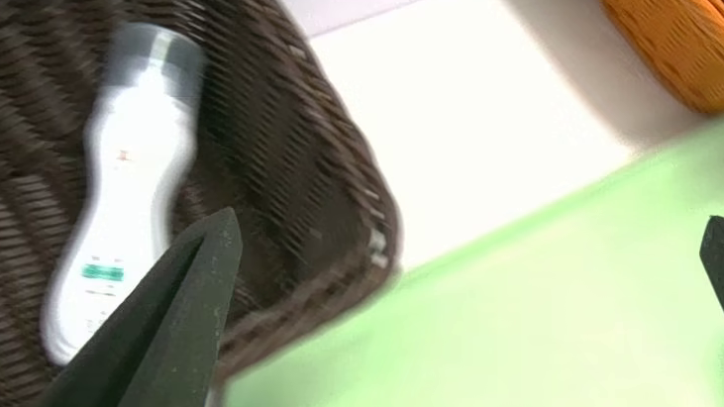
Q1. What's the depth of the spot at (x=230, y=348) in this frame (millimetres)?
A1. Maybe 219 mm.

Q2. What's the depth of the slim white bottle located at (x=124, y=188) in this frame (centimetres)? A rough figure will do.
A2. It's 30 cm away.

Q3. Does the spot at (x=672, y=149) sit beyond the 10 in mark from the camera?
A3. yep

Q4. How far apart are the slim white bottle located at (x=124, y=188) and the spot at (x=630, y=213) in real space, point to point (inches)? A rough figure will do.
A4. Estimated: 11 in.

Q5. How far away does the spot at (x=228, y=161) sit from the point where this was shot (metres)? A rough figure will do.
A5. It's about 0.35 m away.

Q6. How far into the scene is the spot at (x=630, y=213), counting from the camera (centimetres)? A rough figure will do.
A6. It's about 36 cm away.

